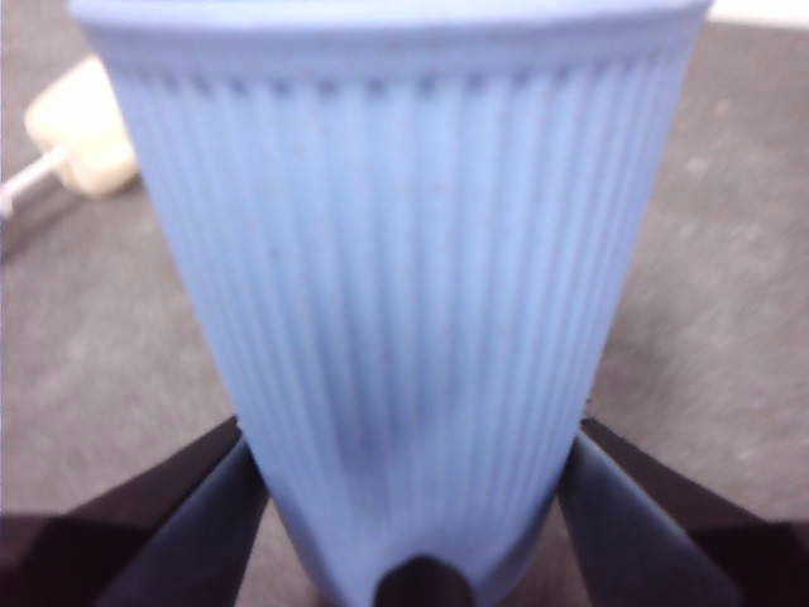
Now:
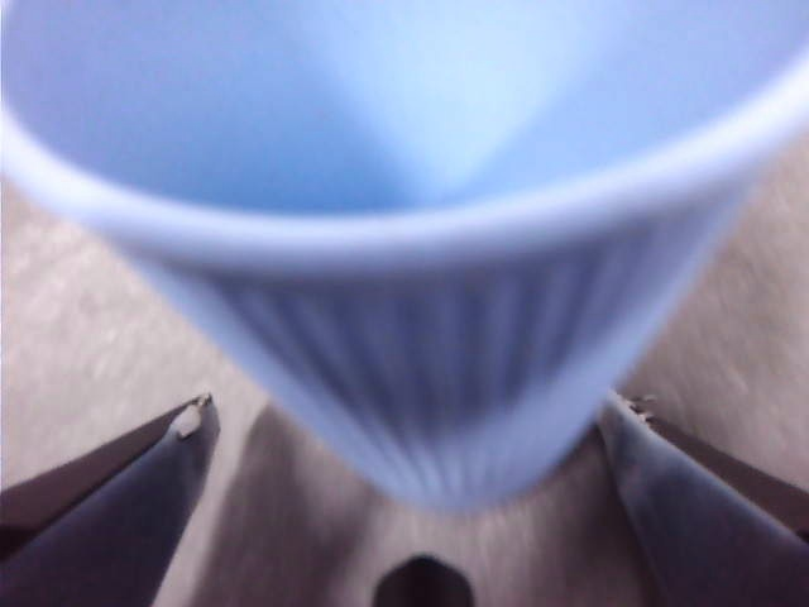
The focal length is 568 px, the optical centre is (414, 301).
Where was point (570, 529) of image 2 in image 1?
on the gripper
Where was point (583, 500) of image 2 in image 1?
on the gripper
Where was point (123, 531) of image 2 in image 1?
on the gripper
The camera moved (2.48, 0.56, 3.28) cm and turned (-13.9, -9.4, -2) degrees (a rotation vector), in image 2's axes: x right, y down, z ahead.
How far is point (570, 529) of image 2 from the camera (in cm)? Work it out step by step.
In image 1: it moves with the camera, so can't triangulate
Estimated depth: about 11.3 cm
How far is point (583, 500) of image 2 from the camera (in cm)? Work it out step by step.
In image 1: it moves with the camera, so can't triangulate
Estimated depth: about 11.2 cm
